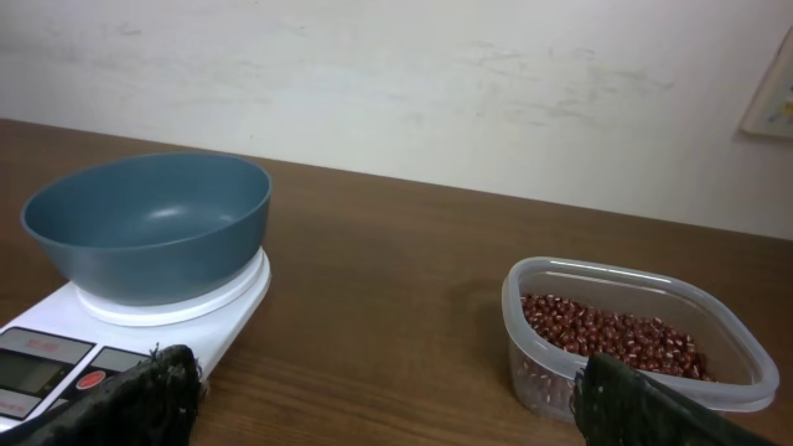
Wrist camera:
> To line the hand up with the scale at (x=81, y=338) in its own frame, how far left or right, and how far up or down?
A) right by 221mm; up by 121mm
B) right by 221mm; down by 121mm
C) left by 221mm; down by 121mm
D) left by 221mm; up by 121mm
C)
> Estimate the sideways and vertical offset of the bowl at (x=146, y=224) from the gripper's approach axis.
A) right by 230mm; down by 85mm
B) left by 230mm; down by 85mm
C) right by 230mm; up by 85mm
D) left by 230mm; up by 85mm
B)
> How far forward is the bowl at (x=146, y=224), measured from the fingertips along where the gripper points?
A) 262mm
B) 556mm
A)
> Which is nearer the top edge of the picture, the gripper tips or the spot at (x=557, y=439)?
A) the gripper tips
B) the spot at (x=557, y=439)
A)
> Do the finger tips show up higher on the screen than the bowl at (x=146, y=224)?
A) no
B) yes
A)
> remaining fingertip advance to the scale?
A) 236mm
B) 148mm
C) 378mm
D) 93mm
B)
